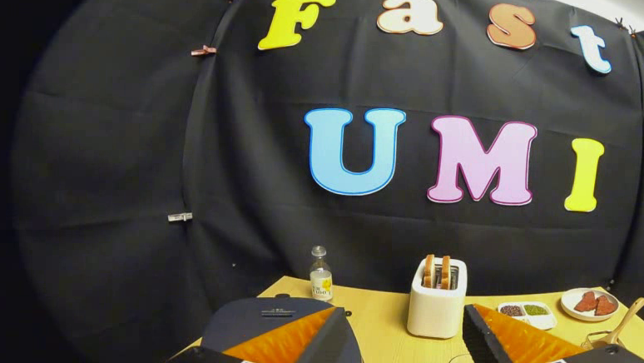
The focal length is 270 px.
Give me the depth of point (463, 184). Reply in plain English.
71.5cm from the camera.
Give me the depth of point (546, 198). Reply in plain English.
59.9cm from the camera.
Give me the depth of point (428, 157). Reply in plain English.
75.4cm from the camera.
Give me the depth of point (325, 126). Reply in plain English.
86.5cm from the camera.
